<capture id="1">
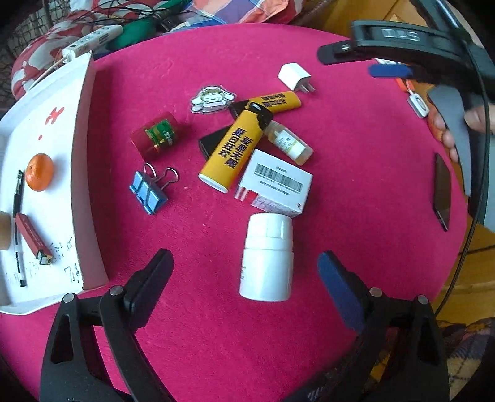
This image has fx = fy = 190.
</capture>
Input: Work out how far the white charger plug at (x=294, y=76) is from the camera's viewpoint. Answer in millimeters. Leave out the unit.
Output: 179
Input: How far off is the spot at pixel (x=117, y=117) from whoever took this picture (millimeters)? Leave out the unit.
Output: 156
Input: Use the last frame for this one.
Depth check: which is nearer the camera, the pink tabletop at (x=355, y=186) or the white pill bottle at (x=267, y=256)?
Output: white pill bottle
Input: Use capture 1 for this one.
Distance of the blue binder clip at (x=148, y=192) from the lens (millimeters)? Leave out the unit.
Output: 134
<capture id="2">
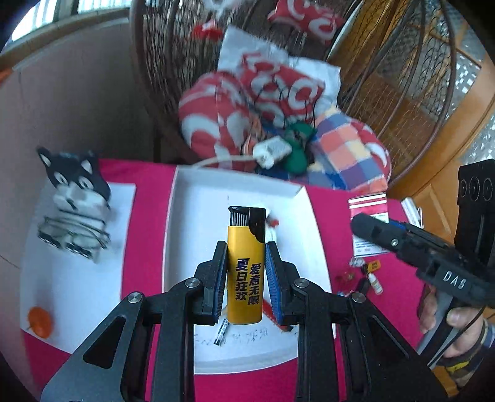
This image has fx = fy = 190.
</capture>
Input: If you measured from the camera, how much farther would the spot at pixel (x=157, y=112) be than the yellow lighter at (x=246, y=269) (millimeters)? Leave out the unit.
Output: 161
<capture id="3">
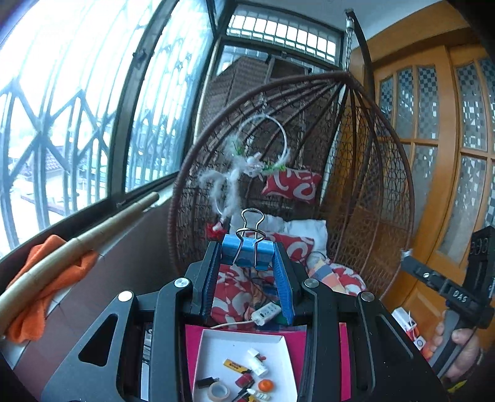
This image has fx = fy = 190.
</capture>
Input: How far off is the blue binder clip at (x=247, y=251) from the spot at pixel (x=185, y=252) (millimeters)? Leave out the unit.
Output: 539
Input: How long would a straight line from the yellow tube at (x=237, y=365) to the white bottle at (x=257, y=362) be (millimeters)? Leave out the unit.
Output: 57
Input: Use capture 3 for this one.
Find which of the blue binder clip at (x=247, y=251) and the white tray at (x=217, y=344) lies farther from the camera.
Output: white tray
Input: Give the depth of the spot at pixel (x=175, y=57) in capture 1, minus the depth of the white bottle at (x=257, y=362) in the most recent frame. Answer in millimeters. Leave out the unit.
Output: -191
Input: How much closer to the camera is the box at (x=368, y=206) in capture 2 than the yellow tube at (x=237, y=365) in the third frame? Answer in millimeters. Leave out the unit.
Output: 250
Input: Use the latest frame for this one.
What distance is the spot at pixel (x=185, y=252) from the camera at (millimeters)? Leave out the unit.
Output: 594
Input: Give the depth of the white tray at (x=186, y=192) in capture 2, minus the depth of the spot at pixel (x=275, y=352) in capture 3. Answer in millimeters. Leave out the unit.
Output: -124
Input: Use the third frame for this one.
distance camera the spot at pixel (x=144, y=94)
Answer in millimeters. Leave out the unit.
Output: 714
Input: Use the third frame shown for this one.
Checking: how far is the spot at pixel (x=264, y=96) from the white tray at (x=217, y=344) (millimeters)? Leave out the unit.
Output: 805
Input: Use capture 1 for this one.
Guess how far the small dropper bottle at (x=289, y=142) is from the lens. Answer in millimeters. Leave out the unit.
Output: 159
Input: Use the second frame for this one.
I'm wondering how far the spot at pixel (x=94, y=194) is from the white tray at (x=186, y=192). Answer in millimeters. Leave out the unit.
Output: 157
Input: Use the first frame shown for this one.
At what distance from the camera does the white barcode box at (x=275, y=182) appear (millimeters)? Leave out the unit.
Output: 131
